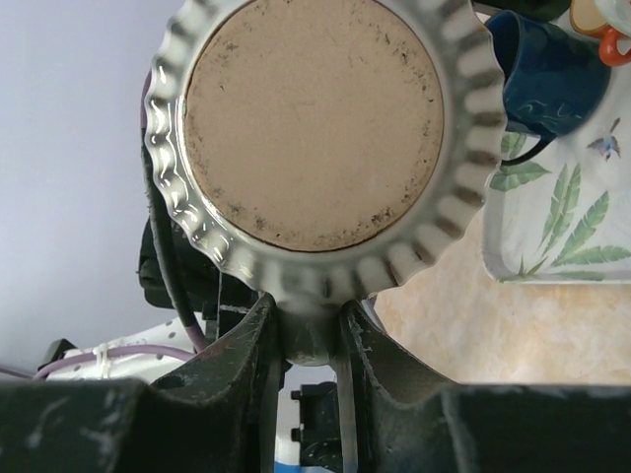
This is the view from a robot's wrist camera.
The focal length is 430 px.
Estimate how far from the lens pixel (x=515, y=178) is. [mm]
419 mm

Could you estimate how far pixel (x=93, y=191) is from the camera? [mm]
655 mm

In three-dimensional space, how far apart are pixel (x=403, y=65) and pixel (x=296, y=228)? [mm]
42 mm

